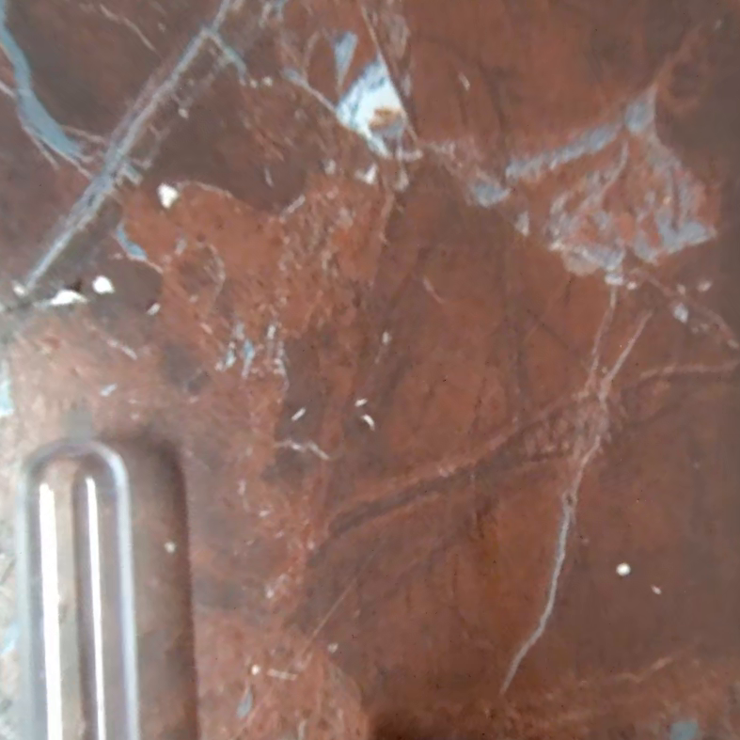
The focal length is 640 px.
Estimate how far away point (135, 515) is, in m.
0.094
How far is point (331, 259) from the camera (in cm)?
9.6
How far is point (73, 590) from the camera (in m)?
0.092
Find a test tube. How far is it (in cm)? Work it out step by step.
Location: (77, 576)
Endpoints: (22, 709), (137, 704)
Apparent span = √((137 - 22)² + (709 - 704)²) = 115 px
Actual span ≈ 1.7 cm
Depth = focal length · actual span / apparent span = 640 · 1.7 / 115 = 9.5 cm
